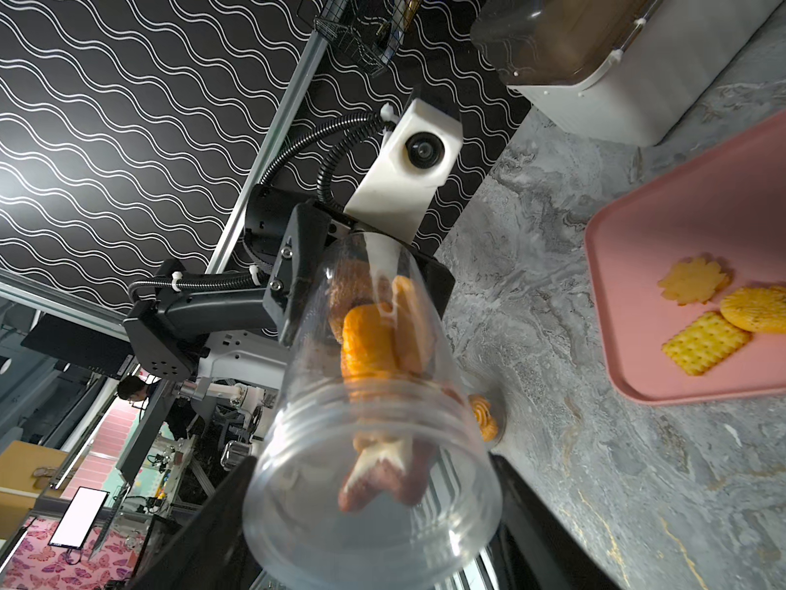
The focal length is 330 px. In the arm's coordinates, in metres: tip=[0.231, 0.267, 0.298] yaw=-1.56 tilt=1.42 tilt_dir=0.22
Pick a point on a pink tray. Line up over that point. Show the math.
Pink tray: at (761, 205)
Going straight down, the gripper lands at: (377, 477)
Gap right in the picture ≈ 0.163 m
Gap up in the picture ≈ 0.216 m
Picture right, in the arm's axes = (cos(yaw), sin(yaw)) = (cos(-1.56), sin(-1.56)) = (0.011, -1.000)
Picture up, in the arm's axes = (-sin(yaw), cos(yaw)) = (1.000, 0.011)
Move = gap right · picture right + gap up · picture up = 0.163 · (0.011, -1.000) + 0.216 · (1.000, 0.011) = (0.218, -0.161) m
New position = tip + move = (0.231, 0.267) + (0.218, -0.161) = (0.449, 0.106) m
Distance to move = √(0.218² + (-0.161)²) = 0.271 m
Already lined up (within 0.02 m)? 0.271 ≥ 0.02, so no
